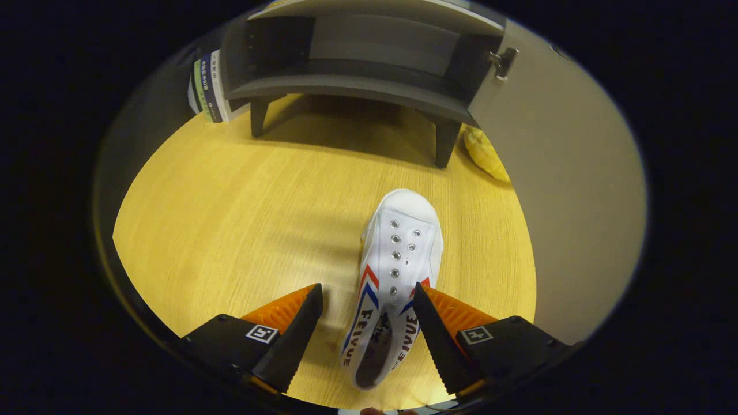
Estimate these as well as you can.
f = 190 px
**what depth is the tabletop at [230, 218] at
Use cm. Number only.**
18.0

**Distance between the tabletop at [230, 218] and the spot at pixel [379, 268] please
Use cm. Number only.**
18.5

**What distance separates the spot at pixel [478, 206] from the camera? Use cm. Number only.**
22.8

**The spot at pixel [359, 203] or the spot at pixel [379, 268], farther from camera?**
spot at pixel [359, 203]

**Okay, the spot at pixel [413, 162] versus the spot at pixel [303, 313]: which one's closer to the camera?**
spot at pixel [303, 313]

